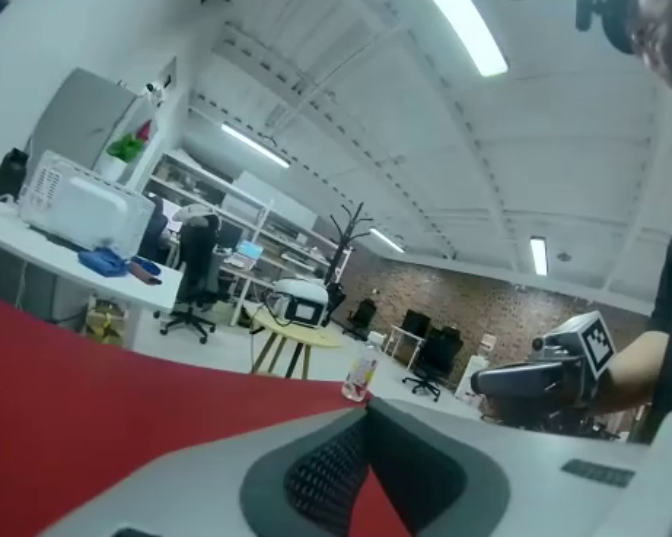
The depth of point (319, 302) is 1.37 metres.
The depth of point (410, 123) is 2.12 metres.
The depth of point (454, 391) is 3.46 metres.
The depth of point (462, 279) is 4.37 metres.
The depth of point (436, 326) is 4.36 metres.
The depth of point (378, 183) is 3.30 metres.
